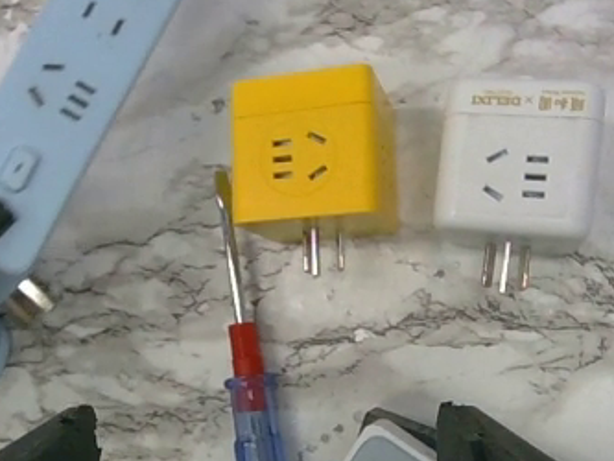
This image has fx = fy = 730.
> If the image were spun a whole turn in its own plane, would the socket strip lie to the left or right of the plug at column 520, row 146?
Left.
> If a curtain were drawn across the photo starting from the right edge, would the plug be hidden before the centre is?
Yes.
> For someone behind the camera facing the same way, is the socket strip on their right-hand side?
No.
